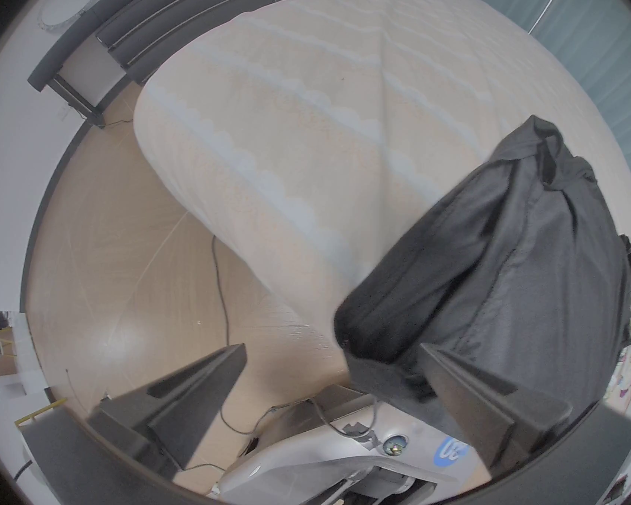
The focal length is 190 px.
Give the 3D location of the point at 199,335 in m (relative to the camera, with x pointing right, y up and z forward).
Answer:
(-0.366, -0.256, 0.526)

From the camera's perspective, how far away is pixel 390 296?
105 millimetres

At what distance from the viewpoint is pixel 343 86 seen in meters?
0.13

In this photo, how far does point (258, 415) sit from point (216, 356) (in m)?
0.64

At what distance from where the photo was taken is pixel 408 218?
4.36 inches

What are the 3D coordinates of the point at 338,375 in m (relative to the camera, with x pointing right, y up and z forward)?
(0.063, -0.367, 0.514)

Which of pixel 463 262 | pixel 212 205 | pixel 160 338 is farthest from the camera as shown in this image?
pixel 160 338

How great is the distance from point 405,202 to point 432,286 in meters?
0.06

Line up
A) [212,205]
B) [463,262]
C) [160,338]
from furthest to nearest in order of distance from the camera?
[160,338] → [212,205] → [463,262]

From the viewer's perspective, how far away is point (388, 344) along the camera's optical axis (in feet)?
0.35

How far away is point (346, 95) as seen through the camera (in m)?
0.13

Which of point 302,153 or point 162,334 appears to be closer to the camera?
point 302,153

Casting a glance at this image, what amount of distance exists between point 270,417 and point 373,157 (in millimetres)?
701

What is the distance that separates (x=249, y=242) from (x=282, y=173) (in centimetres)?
4.9

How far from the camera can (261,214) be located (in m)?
0.12

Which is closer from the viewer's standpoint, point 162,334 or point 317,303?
point 317,303

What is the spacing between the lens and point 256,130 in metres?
0.13

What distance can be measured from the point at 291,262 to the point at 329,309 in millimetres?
37

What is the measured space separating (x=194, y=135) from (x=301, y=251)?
0.13m

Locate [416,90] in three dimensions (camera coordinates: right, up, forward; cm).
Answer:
(8.6, 14.3, 12.5)

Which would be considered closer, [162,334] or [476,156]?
[476,156]

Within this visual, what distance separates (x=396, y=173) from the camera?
4.52 inches

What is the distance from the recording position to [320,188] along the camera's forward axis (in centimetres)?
11.7
